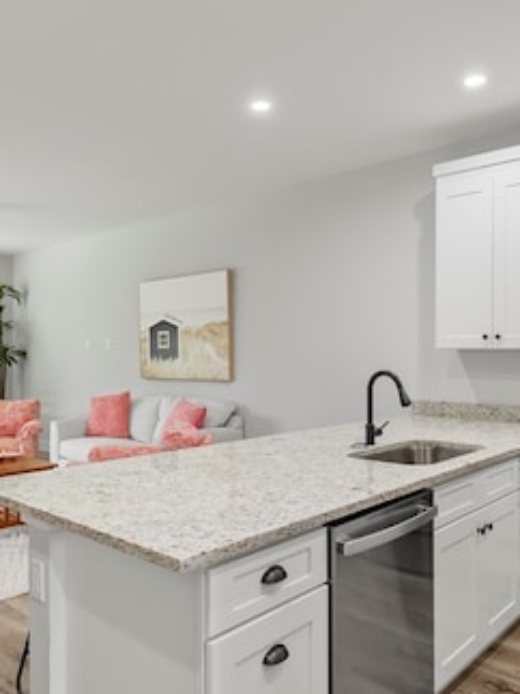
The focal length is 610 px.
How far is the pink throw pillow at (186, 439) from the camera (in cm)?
475.6
